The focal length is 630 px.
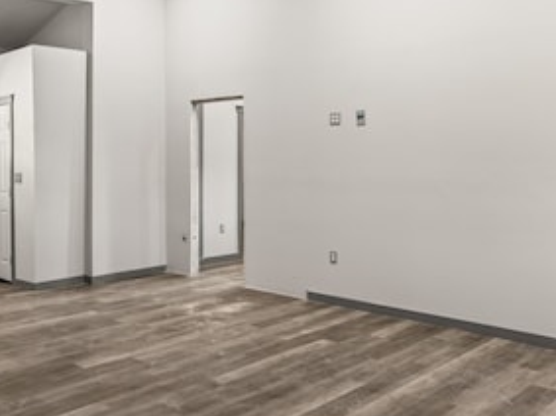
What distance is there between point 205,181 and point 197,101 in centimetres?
126

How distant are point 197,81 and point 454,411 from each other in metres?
4.86

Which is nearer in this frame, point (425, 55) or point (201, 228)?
point (425, 55)

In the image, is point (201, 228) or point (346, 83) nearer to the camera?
point (346, 83)

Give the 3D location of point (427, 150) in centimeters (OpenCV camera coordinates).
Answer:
(129, -52, 567)

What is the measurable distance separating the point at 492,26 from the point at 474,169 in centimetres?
117

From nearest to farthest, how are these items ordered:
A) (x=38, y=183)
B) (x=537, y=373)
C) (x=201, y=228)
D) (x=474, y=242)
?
(x=537, y=373), (x=474, y=242), (x=38, y=183), (x=201, y=228)

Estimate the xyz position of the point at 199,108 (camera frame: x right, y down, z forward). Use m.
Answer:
(-0.98, -1.23, 7.66)

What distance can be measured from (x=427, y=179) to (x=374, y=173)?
53 cm

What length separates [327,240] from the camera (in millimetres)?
6437

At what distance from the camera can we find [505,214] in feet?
17.3

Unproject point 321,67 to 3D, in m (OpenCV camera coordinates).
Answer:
(0.42, -1.42, 6.33)

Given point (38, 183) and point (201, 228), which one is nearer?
point (38, 183)

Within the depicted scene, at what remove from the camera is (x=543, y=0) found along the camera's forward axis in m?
4.95

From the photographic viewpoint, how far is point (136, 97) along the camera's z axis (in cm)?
750

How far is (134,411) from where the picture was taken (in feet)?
12.1

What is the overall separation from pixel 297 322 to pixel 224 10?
362cm

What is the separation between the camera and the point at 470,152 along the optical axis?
5.42 metres

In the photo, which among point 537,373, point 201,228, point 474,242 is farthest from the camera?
point 201,228

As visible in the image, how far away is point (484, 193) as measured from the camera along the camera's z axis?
211 inches

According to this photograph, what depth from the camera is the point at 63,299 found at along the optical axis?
21.3 ft

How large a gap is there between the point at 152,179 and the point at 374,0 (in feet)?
11.3

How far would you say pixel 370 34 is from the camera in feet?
19.6
